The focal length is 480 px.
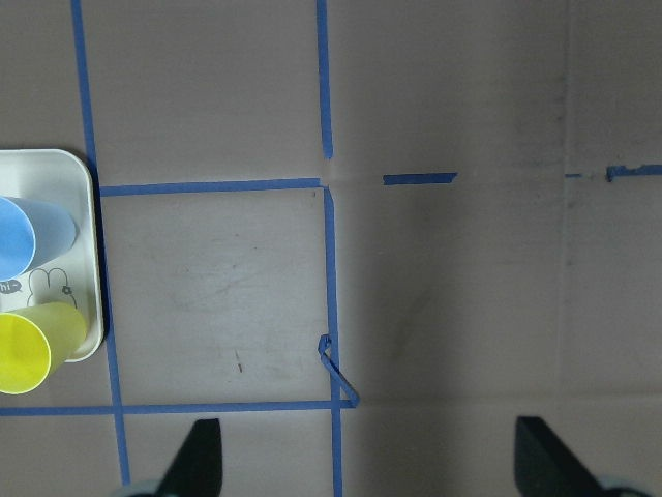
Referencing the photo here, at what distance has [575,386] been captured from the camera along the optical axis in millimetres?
514

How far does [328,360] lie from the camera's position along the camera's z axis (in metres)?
0.52

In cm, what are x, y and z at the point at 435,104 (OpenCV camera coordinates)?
(10.0, -14.2, 47.4)

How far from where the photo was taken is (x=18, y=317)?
43.1cm

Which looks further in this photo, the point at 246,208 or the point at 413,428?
the point at 413,428

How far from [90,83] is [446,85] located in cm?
35.4

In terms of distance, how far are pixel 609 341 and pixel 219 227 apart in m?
0.43

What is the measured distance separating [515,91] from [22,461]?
668 millimetres

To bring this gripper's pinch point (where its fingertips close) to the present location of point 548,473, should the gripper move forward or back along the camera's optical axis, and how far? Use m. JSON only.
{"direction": "back", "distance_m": 0.039}

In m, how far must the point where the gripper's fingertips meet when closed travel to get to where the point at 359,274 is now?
0.34

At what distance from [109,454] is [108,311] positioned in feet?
0.54

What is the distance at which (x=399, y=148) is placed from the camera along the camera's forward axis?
481mm

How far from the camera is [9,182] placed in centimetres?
49.2

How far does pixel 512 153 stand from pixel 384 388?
0.28 meters

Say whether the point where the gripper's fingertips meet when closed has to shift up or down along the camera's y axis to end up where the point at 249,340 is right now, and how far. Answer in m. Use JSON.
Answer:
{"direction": "down", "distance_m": 0.040}

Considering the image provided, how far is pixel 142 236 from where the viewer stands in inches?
19.67

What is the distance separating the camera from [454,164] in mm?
482

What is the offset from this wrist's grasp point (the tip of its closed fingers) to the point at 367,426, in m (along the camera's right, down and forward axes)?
(0.024, 0.137, 0.365)

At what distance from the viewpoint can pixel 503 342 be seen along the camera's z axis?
508 millimetres

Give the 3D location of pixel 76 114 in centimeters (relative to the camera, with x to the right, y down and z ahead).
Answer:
(-26.2, -13.5, 48.2)

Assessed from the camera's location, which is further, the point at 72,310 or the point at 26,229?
the point at 72,310

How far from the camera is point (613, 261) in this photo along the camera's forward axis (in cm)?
49.4

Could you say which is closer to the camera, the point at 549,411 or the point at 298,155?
the point at 298,155

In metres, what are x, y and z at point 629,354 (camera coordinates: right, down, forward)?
(0.313, 0.114, 0.508)

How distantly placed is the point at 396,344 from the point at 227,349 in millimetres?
182
